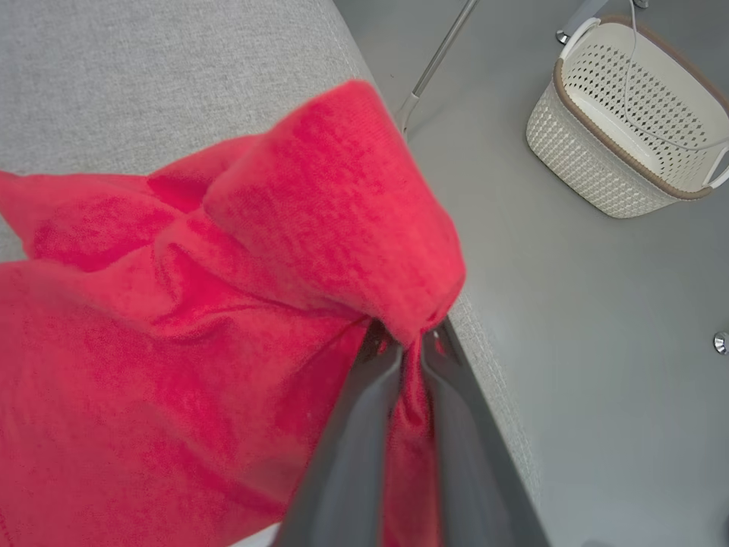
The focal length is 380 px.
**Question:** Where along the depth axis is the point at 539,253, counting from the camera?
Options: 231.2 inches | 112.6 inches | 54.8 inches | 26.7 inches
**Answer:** 26.7 inches

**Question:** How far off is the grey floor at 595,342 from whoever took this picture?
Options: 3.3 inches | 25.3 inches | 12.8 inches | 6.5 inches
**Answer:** 25.3 inches

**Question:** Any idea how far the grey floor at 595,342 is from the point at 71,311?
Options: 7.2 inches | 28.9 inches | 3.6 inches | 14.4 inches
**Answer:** 28.9 inches

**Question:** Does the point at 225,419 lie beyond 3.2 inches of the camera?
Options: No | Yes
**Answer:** Yes

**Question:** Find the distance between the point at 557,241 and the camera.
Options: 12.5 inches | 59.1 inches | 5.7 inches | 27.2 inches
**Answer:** 27.2 inches

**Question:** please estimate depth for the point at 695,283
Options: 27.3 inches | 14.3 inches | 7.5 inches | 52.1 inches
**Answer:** 27.3 inches

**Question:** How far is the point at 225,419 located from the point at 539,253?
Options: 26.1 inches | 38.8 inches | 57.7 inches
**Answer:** 26.1 inches

